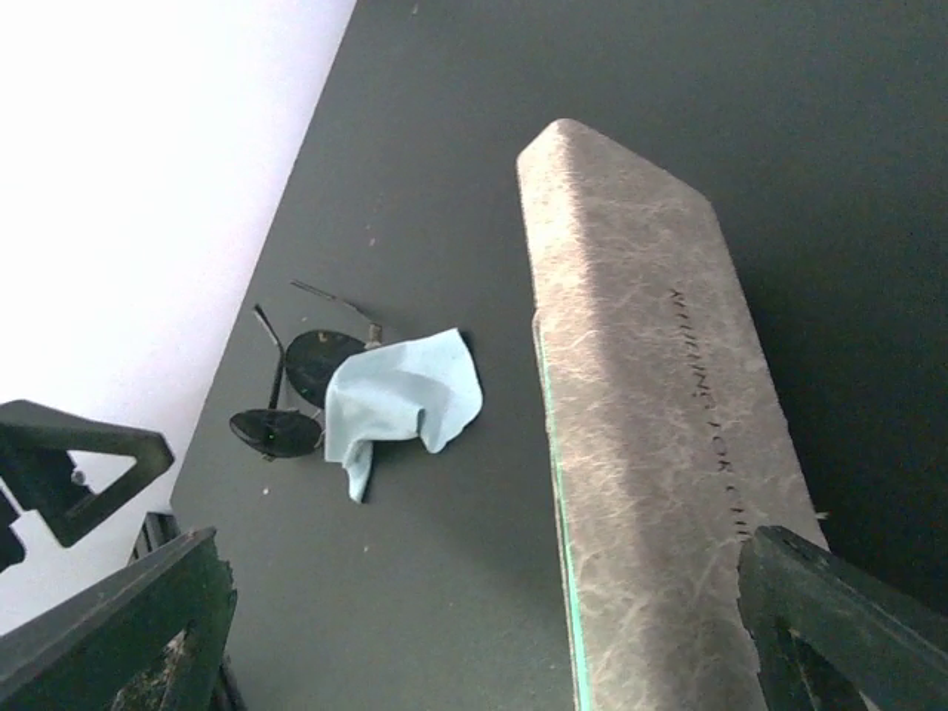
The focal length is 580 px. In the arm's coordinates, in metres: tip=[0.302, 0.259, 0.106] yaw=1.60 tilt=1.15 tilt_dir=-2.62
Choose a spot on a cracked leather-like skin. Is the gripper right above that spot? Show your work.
Cracked leather-like skin: at (673, 455)
Spot straight below the gripper: (560, 569)
Error right in the image ≈ 0.018 m
Error up in the image ≈ 0.020 m
Image right, in the arm's axes = (cos(yaw), sin(yaw)) = (cos(1.60), sin(1.60)) = (-0.029, 1.000)
Image up, in the arm's axes = (-sin(yaw), cos(yaw)) = (-1.000, -0.029)
Move = error right × image right + error up × image up = 0.018 × (-0.029, 1.000) + 0.020 × (-1.000, -0.029) = (-0.021, 0.017) m
New position = tip + move = (0.302, 0.259) + (-0.021, 0.017) = (0.281, 0.276) m
Distance to move = √((-0.021)² + 0.017²) = 0.027 m
Lined up (within 0.02 m)? 0.027 ≥ 0.02, so no
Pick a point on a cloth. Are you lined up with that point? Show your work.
Cloth: at (412, 388)
Spot straight below the gripper: (560, 569)
Error right in the image ≈ -0.148 m
Error up in the image ≈ 0.107 m
Image right, in the arm's axes = (cos(yaw), sin(yaw)) = (cos(1.60), sin(1.60)) = (-0.029, 1.000)
Image up, in the arm's axes = (-sin(yaw), cos(yaw)) = (-1.000, -0.029)
Move = error right × image right + error up × image up = -0.148 × (-0.029, 1.000) + 0.107 × (-1.000, -0.029) = (-0.103, -0.151) m
New position = tip + move = (0.302, 0.259) + (-0.103, -0.151) = (0.199, 0.108) m
Distance to move = √((-0.103)² + (-0.151)²) = 0.183 m
Lined up (within 0.02 m)? 0.183 ≥ 0.02, so no
